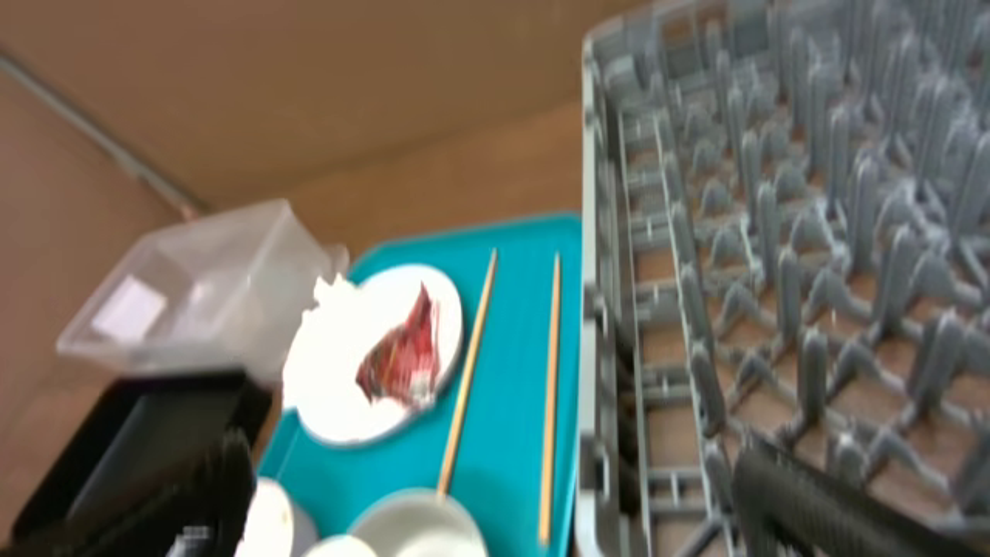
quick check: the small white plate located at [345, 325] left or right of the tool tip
left
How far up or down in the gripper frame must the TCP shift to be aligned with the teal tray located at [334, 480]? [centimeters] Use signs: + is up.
-26.3
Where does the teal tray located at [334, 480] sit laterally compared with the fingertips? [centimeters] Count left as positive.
+13.4
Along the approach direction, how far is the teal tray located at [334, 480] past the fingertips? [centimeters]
24.2
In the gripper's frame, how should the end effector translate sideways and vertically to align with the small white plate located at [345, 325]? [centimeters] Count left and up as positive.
+14.9, -18.4
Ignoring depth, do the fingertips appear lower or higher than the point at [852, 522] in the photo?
higher
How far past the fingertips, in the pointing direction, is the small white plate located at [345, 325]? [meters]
0.367
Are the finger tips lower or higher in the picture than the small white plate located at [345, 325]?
lower
